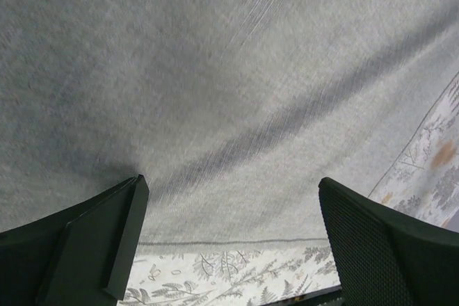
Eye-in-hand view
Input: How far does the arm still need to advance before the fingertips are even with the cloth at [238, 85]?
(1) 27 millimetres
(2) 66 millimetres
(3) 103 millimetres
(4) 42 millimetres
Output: (4) 42 millimetres
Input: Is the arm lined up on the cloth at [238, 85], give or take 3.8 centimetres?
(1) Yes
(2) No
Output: (1) Yes
